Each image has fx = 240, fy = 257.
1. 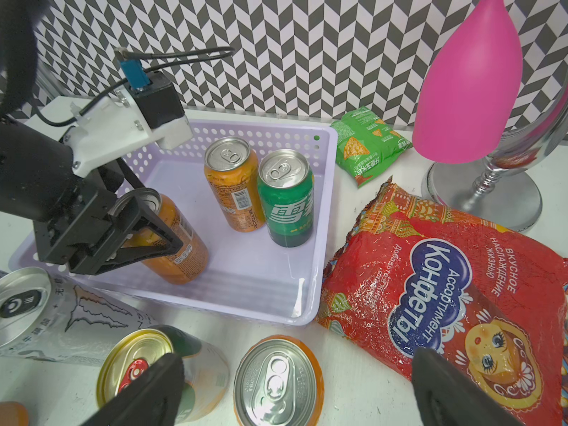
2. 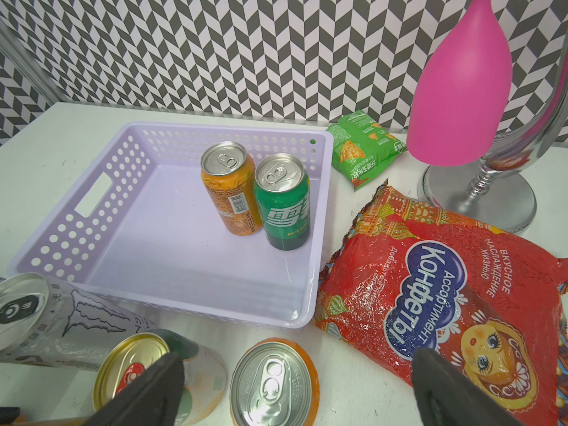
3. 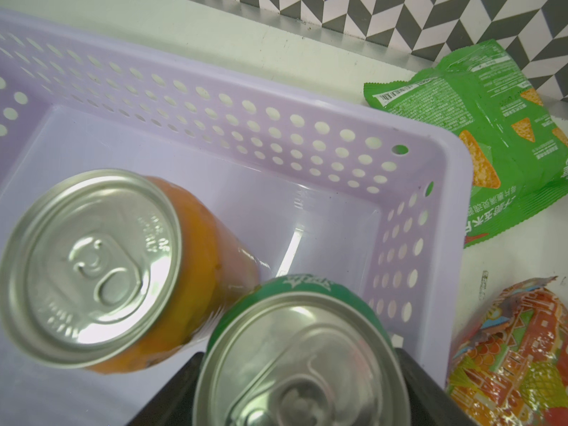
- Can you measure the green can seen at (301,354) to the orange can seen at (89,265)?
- 7.1cm
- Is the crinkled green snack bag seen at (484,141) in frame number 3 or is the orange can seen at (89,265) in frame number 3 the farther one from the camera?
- The crinkled green snack bag
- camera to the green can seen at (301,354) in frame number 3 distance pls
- 6.5cm
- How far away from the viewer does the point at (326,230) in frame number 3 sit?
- 19.1cm
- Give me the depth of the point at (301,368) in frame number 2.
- 16.1cm
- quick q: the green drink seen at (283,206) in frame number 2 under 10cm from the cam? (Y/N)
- N
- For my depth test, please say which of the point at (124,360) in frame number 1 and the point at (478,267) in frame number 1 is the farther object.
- The point at (478,267) in frame number 1
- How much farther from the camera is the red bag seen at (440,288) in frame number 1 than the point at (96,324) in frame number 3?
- 17.6cm
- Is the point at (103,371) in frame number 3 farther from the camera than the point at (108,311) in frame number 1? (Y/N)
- N
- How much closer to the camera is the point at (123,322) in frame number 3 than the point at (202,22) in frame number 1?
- 34.8cm
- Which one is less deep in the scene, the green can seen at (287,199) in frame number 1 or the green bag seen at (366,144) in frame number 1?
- The green can
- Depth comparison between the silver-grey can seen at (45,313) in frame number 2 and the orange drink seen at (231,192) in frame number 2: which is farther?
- The orange drink
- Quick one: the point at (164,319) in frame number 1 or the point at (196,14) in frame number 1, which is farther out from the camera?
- The point at (196,14) in frame number 1
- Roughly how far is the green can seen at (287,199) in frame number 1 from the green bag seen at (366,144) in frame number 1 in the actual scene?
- 21.5cm
